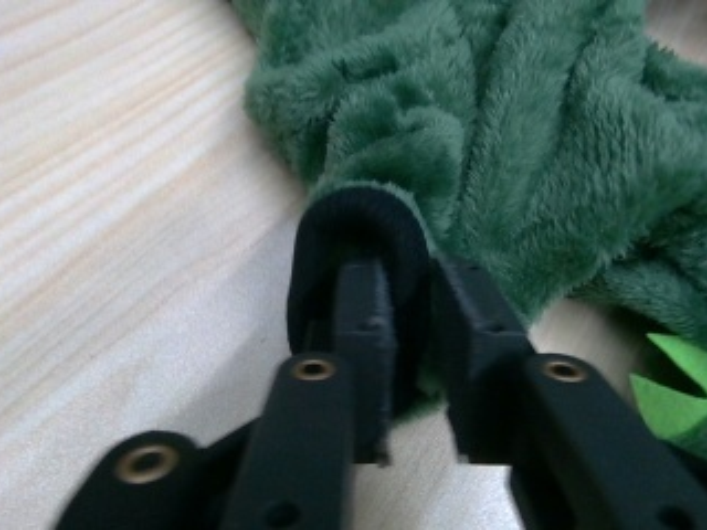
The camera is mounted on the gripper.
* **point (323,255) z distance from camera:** 0.097m.
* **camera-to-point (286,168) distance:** 0.141m.
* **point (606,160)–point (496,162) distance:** 0.024m.
